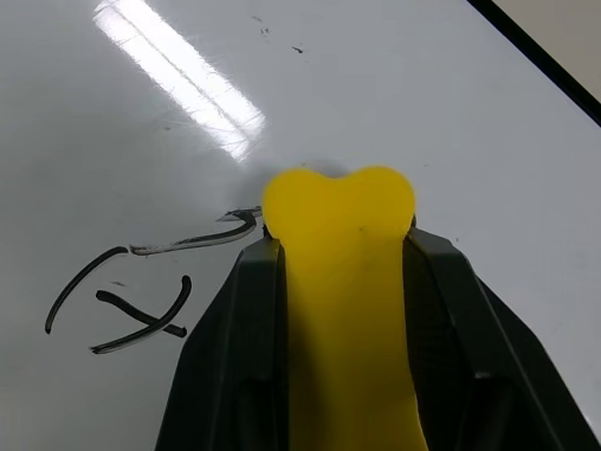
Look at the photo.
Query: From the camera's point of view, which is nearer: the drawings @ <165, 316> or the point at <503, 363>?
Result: The point at <503, 363>
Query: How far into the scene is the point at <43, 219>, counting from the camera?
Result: 10.4 cm
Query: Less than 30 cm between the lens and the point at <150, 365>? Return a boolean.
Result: True
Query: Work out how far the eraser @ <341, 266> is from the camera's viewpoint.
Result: 8.8 cm
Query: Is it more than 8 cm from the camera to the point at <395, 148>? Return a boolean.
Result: True
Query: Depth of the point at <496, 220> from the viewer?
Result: 11.2 cm
